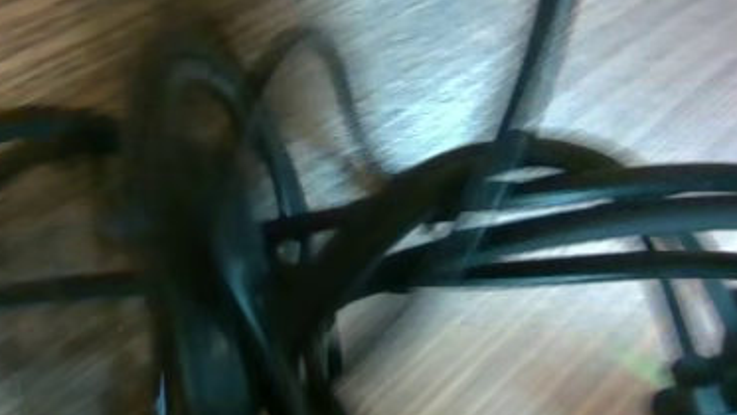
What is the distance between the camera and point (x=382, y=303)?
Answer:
17.5cm from the camera.
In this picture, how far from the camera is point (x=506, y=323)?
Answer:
22.1cm from the camera.
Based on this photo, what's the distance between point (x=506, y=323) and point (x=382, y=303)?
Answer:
The distance is about 6.3cm.
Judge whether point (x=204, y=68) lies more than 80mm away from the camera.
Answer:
Yes
